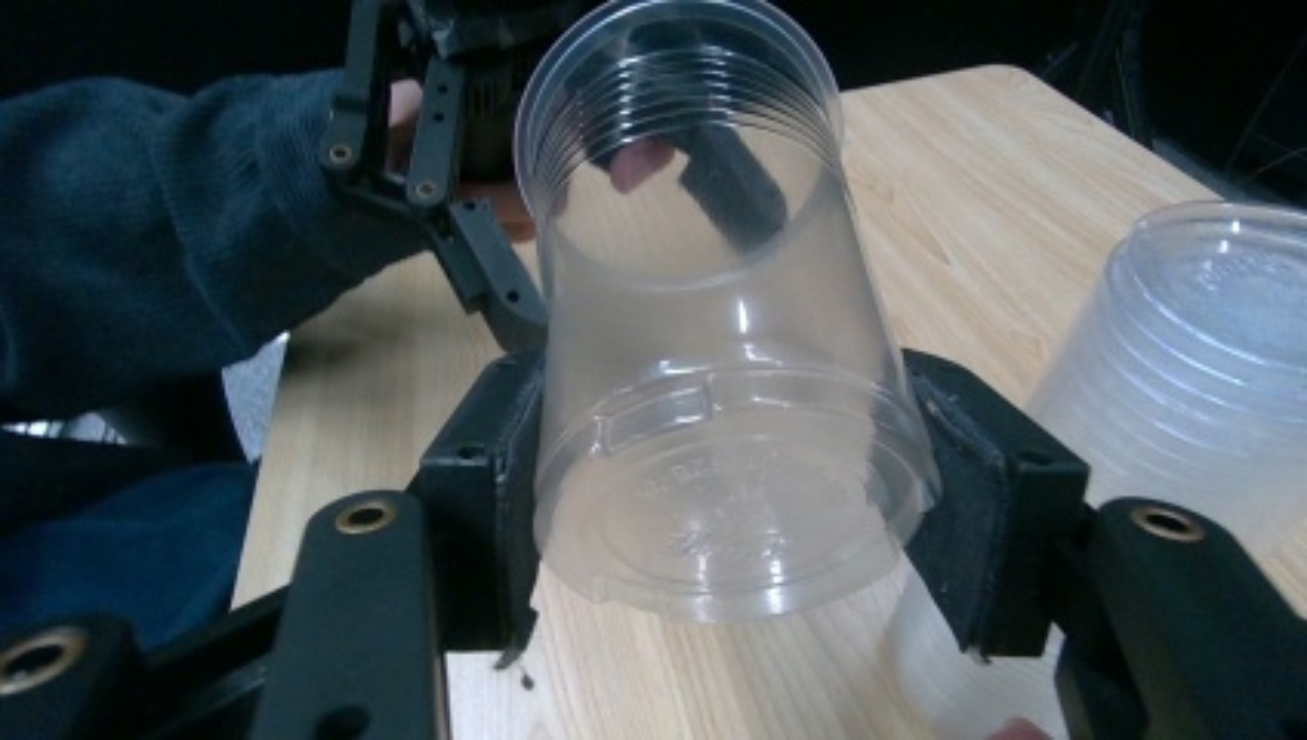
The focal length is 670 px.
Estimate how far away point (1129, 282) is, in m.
0.125
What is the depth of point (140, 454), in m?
0.406
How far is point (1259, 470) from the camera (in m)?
0.122
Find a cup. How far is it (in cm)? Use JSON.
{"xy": [738, 476], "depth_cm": 7.5}
